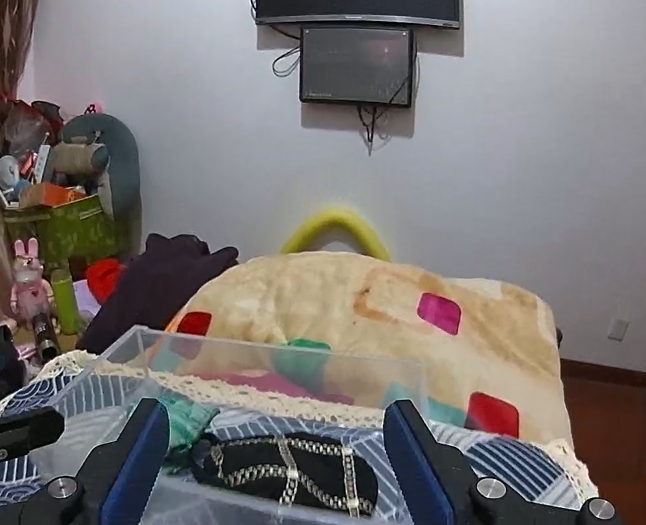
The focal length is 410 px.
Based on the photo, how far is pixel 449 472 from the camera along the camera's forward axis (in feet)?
0.267

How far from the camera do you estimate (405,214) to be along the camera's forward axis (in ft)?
4.945

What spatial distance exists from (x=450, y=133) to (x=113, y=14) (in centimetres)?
155.8

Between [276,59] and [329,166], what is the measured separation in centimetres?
46.7

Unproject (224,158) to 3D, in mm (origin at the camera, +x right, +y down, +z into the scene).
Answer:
(-393, -432, 1592)

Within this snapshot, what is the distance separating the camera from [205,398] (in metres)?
0.350

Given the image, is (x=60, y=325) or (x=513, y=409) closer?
(x=513, y=409)

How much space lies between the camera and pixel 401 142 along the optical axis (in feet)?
4.655

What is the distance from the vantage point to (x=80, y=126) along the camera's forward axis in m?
1.557

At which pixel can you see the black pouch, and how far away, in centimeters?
(292, 474), 21.9 centimeters

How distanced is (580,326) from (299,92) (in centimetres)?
146.7

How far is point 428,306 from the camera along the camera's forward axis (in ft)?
2.416

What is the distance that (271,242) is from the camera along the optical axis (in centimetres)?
167.2

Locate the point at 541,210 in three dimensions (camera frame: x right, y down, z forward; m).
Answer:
(0.825, -0.211, 1.364)

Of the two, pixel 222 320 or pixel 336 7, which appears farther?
pixel 336 7

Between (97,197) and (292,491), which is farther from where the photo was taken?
(97,197)

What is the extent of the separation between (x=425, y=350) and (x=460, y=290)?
0.721 feet

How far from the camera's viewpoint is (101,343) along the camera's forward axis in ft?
2.314
